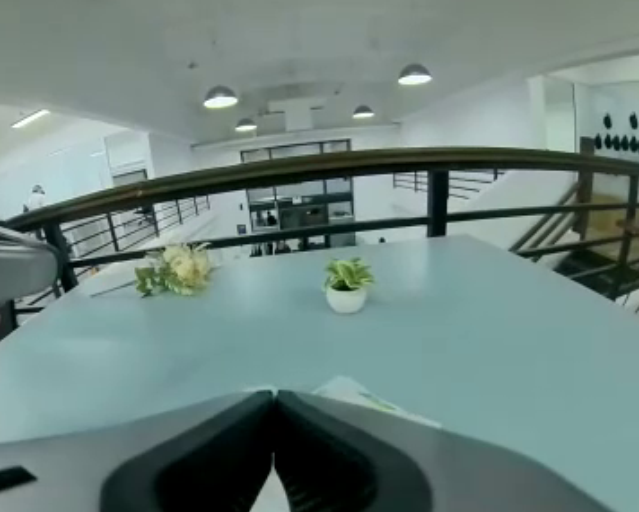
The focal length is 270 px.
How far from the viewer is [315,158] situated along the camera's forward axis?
0.78 meters

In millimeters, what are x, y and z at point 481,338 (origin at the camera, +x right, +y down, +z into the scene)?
(223, 110, 339)

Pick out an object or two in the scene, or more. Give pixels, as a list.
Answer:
- pack (381, 403)

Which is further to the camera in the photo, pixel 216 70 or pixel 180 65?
pixel 216 70

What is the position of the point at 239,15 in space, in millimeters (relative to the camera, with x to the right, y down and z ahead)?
(-1017, -3447, 3001)

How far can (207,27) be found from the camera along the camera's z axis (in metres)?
3.07

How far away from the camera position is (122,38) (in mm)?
2503

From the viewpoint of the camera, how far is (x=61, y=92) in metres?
2.04

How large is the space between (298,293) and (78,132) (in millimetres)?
6371

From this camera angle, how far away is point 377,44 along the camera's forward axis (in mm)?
4245

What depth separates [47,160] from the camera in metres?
3.71

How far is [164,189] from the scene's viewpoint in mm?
734

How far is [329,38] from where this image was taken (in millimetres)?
4001

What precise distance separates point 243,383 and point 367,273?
0.776ft

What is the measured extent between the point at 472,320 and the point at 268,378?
30.6 cm

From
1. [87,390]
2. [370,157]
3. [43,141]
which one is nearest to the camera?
[87,390]

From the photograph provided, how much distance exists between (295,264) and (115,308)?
1.392 feet

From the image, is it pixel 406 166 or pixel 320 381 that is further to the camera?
pixel 406 166
